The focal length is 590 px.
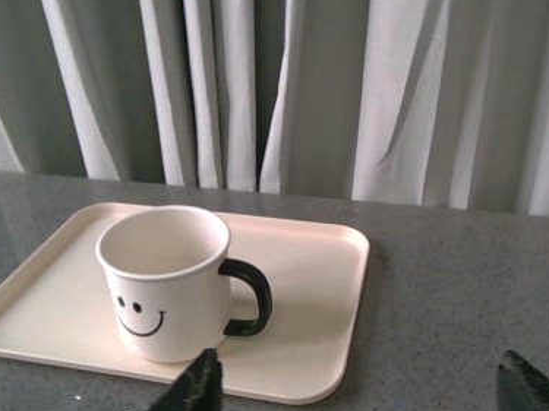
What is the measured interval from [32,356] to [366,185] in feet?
1.200

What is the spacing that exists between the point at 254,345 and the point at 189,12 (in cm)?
32.7

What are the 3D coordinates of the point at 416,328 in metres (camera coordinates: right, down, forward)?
(0.115, 0.100, 0.462)

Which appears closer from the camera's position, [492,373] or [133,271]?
[492,373]

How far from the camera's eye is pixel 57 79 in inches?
27.11

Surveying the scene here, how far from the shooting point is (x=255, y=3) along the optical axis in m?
0.576

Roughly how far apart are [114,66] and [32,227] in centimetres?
19.6

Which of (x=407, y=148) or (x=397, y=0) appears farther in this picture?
(x=407, y=148)

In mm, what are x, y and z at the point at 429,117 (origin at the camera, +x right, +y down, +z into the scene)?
(150, -85, 559)

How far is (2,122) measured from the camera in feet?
2.299

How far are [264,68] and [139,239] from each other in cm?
23.9

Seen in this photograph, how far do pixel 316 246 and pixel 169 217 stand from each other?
0.163 metres

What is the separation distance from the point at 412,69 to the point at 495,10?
8.7 centimetres

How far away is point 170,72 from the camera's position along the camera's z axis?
2.031 ft

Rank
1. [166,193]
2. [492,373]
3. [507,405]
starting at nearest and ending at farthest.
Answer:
[507,405] → [492,373] → [166,193]

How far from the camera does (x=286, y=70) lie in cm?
57.8

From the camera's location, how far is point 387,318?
474 millimetres

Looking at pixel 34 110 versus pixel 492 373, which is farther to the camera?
pixel 34 110

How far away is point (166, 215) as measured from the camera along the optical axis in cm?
46.9

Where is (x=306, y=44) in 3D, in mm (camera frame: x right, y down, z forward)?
(32, -157, 578)

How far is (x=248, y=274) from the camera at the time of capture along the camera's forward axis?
1.352ft

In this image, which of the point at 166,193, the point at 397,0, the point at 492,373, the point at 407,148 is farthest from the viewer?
the point at 166,193

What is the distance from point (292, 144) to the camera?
64.1cm
